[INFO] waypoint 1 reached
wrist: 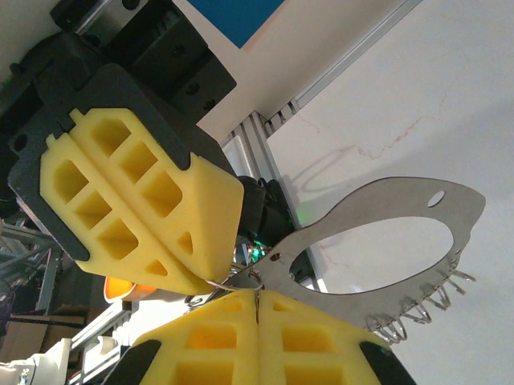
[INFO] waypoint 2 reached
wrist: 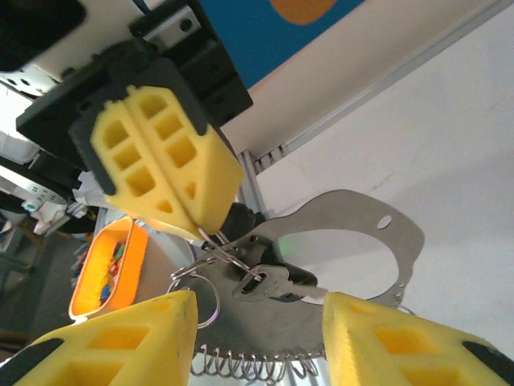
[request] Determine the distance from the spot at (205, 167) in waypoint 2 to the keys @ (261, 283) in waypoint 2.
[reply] About 63 millimeters.
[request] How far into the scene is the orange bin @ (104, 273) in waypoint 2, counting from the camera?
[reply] About 823 millimeters.
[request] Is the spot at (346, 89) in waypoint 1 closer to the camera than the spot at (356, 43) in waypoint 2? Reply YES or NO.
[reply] YES.
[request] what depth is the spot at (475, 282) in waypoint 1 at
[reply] About 328 millimeters.
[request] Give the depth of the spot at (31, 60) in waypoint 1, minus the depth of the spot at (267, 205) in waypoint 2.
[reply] -541 millimeters.
